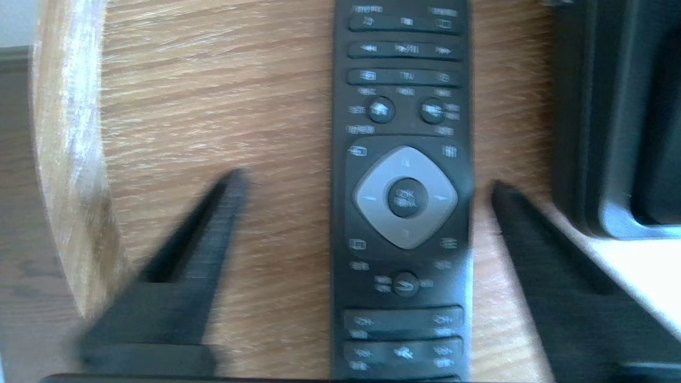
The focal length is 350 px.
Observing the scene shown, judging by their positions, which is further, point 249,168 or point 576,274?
point 249,168

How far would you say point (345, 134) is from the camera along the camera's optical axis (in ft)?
0.391

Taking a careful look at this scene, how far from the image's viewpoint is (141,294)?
76 mm

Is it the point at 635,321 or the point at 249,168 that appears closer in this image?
the point at 635,321

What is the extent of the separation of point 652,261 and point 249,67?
0.649 feet

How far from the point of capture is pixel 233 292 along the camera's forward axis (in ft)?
0.478

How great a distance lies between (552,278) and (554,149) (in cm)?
6.6

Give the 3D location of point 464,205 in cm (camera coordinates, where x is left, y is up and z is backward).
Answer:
(-4.2, -0.3, -11.8)

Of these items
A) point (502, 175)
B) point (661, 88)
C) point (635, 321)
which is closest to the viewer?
point (635, 321)

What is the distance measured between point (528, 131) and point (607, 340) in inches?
3.66

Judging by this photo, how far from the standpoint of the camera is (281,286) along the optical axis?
0.486 ft

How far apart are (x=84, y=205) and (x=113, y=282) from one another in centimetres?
3.3

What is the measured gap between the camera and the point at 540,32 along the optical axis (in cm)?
14.1

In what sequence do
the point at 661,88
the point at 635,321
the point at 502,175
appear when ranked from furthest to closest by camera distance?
1. the point at 502,175
2. the point at 661,88
3. the point at 635,321

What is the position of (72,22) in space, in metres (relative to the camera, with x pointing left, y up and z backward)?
(0.104, 0.067, -0.134)

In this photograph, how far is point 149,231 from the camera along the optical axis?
141mm

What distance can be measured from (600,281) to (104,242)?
0.166 meters

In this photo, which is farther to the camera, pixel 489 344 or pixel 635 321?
pixel 489 344

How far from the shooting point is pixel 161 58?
5.68 inches

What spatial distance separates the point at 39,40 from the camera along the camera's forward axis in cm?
12.9

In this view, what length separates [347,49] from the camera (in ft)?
0.397

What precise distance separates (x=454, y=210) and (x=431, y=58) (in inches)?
2.10

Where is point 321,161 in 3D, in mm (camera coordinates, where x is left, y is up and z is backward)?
(9, 15, -152)
